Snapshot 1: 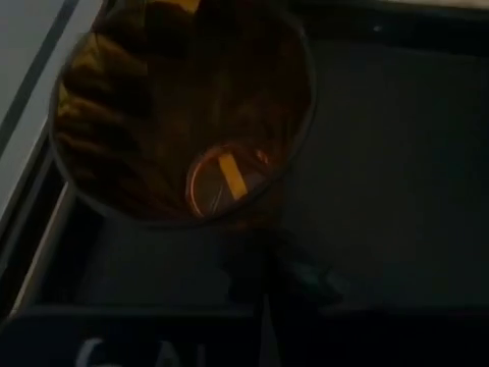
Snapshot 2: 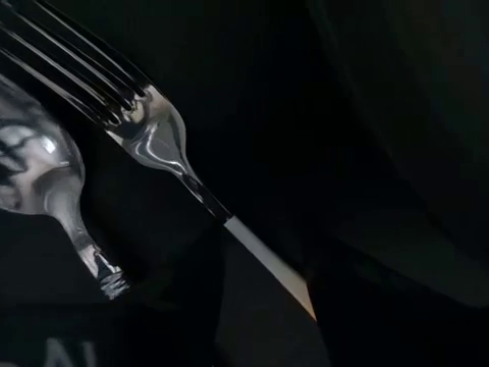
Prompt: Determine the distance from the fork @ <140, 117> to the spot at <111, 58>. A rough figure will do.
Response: 17 mm

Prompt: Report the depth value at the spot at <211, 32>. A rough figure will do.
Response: 85 mm

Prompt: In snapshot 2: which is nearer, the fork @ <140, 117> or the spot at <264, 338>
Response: the fork @ <140, 117>

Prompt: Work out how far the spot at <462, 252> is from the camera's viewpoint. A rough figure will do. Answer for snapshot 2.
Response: 96 mm

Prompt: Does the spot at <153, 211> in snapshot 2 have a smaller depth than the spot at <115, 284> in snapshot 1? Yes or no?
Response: yes

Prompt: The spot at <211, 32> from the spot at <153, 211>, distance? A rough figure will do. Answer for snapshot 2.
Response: 54 mm

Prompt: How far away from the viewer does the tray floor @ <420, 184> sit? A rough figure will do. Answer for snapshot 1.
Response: 187 mm

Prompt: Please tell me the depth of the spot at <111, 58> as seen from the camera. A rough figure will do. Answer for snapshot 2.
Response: 88 mm

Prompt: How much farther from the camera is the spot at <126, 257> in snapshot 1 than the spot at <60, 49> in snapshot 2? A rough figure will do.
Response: 113 mm

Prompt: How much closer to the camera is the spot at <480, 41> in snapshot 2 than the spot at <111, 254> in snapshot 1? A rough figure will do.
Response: 123 mm

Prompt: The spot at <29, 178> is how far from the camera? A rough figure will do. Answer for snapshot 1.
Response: 208 mm

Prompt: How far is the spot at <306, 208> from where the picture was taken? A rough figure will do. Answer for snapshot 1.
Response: 193 mm

